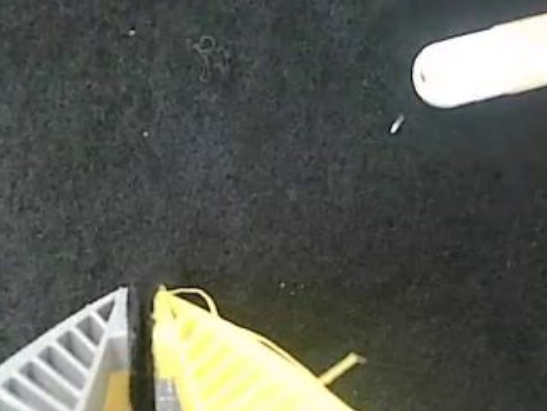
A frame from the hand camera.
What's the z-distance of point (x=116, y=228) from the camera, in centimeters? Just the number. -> 15.3
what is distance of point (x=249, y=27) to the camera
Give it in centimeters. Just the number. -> 15.7
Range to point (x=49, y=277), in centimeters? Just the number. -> 15.2
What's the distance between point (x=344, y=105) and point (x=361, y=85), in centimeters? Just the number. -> 0.5
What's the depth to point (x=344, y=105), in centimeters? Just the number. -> 15.7
